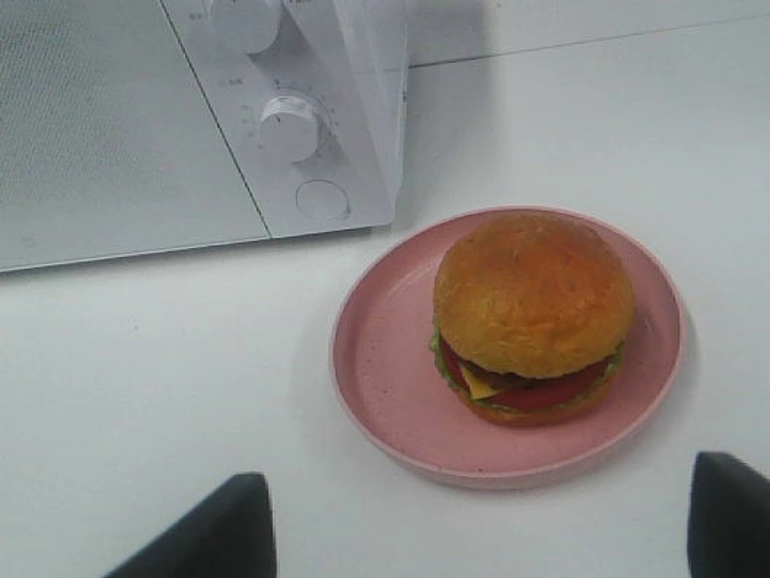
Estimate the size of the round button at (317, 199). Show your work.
True size ≈ 3.4 cm
Edges: (296, 199), (347, 199)
Apparent size = 347 − 296 = 51 px
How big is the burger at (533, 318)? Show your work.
True size ≈ 11.3 cm
Edges: (530, 426), (536, 214)
Apparent size = √((536 − 530)² + (426 − 214)²) = 212 px
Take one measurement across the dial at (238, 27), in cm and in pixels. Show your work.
True size ≈ 3.4 cm
Edges: (213, 27), (279, 27)
Apparent size = 279 − 213 = 66 px
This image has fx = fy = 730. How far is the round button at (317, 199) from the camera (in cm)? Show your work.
Depth = focal length × true size ÷ apparent size = 730 × 3.4 ÷ 51 = 48.7 cm
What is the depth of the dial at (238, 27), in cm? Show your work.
Depth = focal length × true size ÷ apparent size = 730 × 3.4 ÷ 66 = 37.6 cm
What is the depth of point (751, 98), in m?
0.58
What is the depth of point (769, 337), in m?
0.44
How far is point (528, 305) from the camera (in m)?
0.34
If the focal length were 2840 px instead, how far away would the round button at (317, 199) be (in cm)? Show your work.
Depth = focal length × true size ÷ apparent size = 2840 × 3.4 ÷ 51 = 189.3 cm
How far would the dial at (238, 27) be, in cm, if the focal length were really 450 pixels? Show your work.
Depth = focal length × true size ÷ apparent size = 450 × 3.4 ÷ 66 = 23.2 cm
